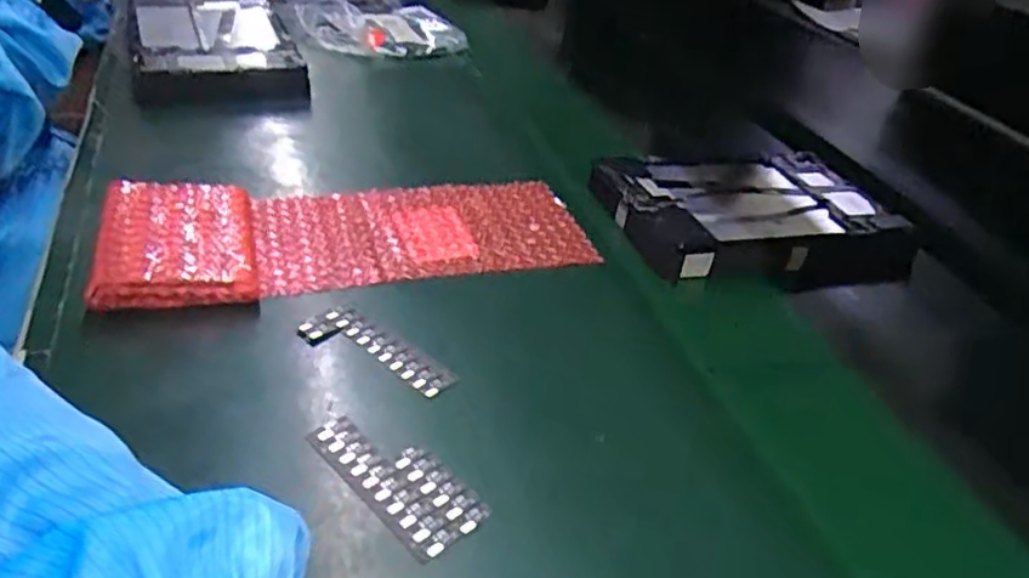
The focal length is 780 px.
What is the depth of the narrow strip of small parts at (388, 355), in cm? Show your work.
Edges: (310, 317), (455, 382)
Physical span ≈ 9.6 cm
Span in the image = √((455 - 310)² + (382 - 317)²) = 159 px
Depth = focal length · physical span / span in the image = 780 · 9.6 / 159 = 47.1 cm
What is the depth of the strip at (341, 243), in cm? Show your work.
Edges: (93, 249), (599, 253)
Physical span ≈ 36.8 cm
Span in the image = √((599 - 93)² + (253 - 249)²) = 506 px
Depth = focal length · physical span / span in the image = 780 · 36.8 / 506 = 56.7 cm
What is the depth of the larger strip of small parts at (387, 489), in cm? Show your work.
Edges: (342, 415), (459, 539)
Physical span ≈ 8.6 cm
Span in the image = √((459 - 342)² + (539 - 415)²) = 170 px
Depth = focal length · physical span / span in the image = 780 · 8.6 / 170 = 39.5 cm
